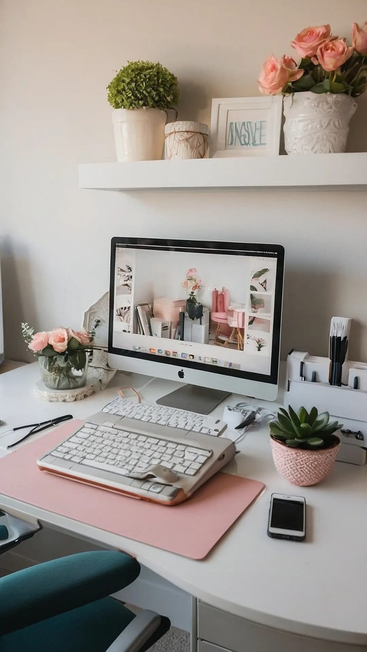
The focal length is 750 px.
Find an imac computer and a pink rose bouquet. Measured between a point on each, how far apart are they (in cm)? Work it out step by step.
Imac computer: pixel (197, 317), depth: about 208.0 cm
Pink rose bouquet: pixel (60, 355), depth: about 217.2 cm
Offset across the image: about 41.0 cm
Depth offset = 217.2 - 208.0 = 9.2 cm
Total distance = sqrt(offset across the image^2 + depth offset^2) = sqrt(41.0^2 + 9.2^2) = 42.0 cm
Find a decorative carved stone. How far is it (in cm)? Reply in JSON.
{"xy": [100, 342], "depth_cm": 235.0}
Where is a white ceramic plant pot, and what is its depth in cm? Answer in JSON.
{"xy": [316, 122], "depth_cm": 187.5}
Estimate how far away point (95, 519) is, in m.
1.57
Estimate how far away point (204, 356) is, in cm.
207.6
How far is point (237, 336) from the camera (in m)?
2.02
